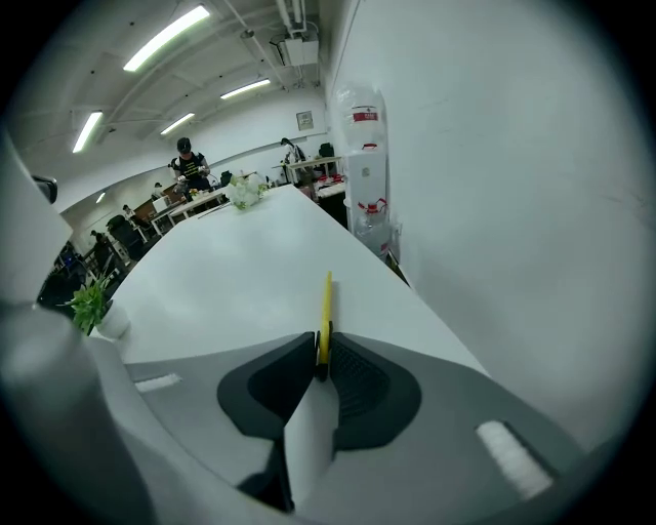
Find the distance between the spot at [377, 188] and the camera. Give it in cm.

~106.9 centimetres

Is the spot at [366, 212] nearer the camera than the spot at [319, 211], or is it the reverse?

The spot at [319, 211]

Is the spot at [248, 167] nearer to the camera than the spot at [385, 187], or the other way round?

The spot at [385, 187]

